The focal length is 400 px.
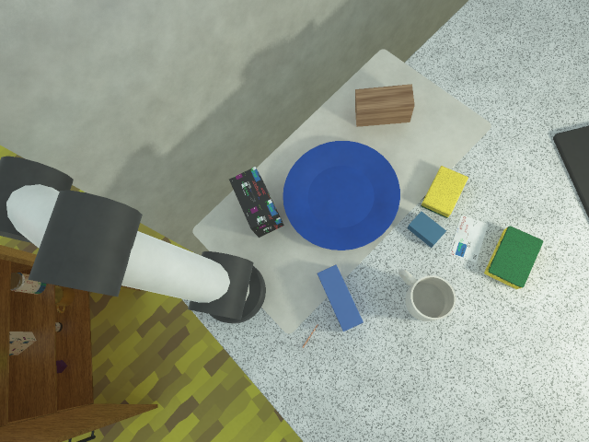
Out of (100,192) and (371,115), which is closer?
(371,115)

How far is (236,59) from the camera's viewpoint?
1.028m

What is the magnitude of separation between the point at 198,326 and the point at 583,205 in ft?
4.901

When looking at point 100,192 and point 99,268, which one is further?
point 100,192

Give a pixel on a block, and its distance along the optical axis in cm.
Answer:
[426, 229], 79.6 cm

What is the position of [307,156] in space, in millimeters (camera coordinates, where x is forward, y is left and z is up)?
(884, -30, 144)

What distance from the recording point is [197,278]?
626 mm

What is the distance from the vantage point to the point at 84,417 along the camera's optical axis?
142.6cm

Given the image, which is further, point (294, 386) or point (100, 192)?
point (100, 192)

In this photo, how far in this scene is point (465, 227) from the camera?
0.814 m

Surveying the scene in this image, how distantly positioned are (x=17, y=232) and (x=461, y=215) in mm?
776

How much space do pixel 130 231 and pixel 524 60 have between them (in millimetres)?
910

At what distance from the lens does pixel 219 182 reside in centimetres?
139.4

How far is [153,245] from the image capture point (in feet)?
1.797

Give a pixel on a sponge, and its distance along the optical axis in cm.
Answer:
(444, 191), 81.3 cm

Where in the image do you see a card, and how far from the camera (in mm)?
(468, 238), 807 mm

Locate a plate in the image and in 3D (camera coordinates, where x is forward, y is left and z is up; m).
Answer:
(341, 195), at (0.864, -0.102, 0.055)

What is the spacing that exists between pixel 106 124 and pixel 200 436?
134.9cm

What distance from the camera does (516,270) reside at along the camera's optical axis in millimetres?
751

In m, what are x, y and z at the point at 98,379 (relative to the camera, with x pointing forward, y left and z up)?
(1.775, 0.868, -0.705)

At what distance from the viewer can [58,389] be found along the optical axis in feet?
5.838
